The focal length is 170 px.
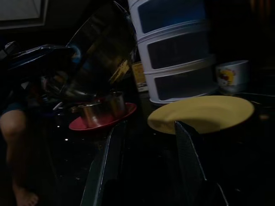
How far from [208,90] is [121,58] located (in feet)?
1.12

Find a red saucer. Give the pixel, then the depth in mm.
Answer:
(103, 120), 473 mm

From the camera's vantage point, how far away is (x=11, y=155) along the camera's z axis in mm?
873

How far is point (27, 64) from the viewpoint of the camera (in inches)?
7.69

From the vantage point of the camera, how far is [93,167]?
0.07 meters

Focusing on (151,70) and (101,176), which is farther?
(151,70)

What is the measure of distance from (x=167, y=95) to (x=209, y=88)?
0.13m

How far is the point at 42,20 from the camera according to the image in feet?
3.68

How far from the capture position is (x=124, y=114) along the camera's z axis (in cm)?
50.9

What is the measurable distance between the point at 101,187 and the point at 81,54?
198 mm

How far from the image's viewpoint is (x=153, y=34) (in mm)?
486

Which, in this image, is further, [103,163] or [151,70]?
[151,70]

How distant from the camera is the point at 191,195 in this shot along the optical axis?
0.237 ft

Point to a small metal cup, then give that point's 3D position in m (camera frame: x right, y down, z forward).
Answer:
(103,109), at (-0.091, 0.028, 0.470)

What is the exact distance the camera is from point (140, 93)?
2.599 ft

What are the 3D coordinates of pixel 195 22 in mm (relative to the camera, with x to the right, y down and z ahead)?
(154, -201, 455)

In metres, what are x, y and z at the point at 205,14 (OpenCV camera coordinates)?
(0.221, -0.270, 0.554)

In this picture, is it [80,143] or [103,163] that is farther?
[80,143]

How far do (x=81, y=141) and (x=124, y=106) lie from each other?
6.34 inches
